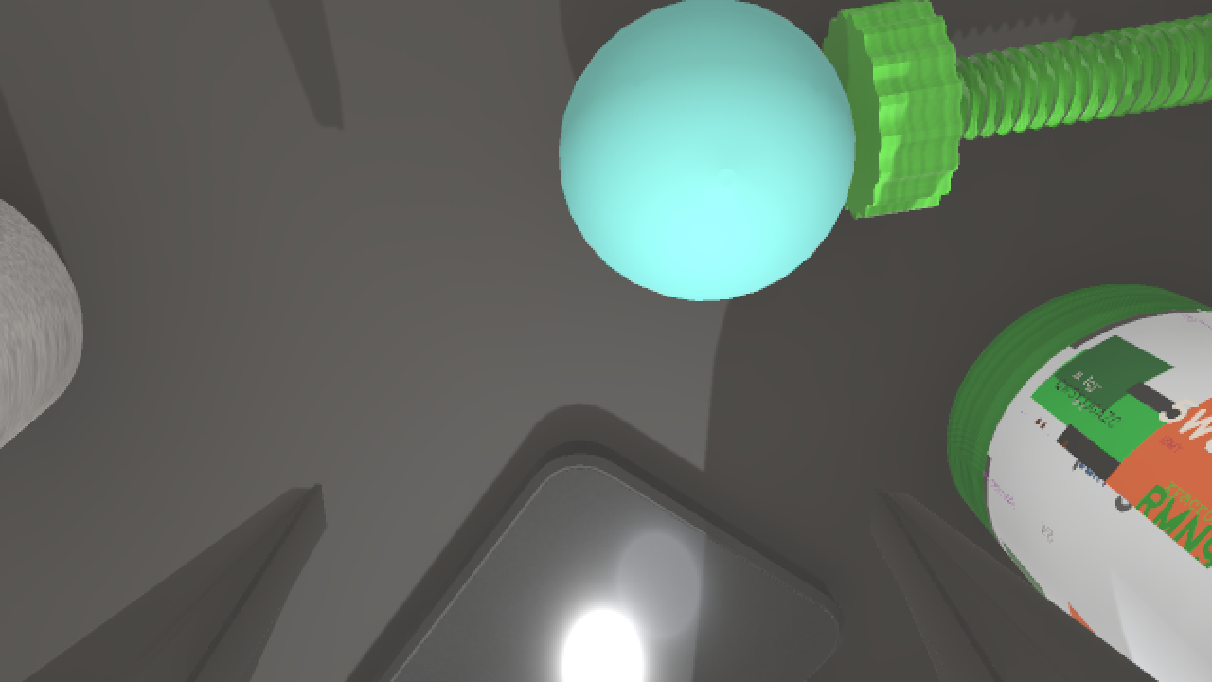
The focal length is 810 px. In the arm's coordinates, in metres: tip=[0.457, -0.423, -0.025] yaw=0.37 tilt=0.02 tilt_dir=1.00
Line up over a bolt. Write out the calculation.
Bolt: at (998, 91)
Going straight down, the gripper lands at: (597, 382)
Gap right in the picture: about 0.053 m
Gap up in the picture: about 0.051 m
Picture right, in the arm's axes = (cos(yaw), sin(yaw)) = (cos(0.37), sin(0.37)) = (0.932, 0.362)
Picture up, in the arm's axes = (-sin(yaw), cos(yaw)) = (-0.362, 0.932)
Move = gap right * picture right + gap up * picture up = 0.053 * (0.932, 0.362) + 0.051 * (-0.362, 0.932) = (0.031, 0.067) m
Target = tip + move = (0.457, -0.423) + (0.031, 0.067) = (0.488, -0.356) m
Distance to move = sqrt(0.031^2 + 0.067^2) = 0.074 m
Lined up to begin with (within 0.02 m)? 0.074 >= 0.02, so no
